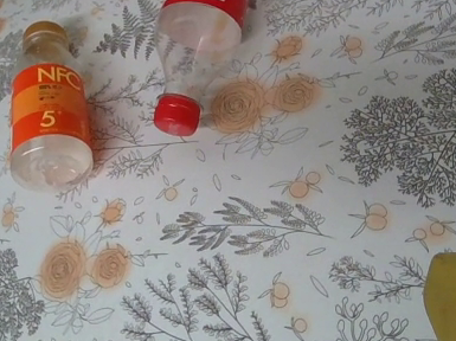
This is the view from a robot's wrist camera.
A tally swapped the sizes of the two items. Which item, the red cap at (178,111) or the red-labelled bottle at (201,17), did it record as the small one?
Answer:
The red-labelled bottle
If a label said the red-labelled bottle at (201,17) is longer than the red cap at (178,111), would the label be inaccurate?
Answer:
No
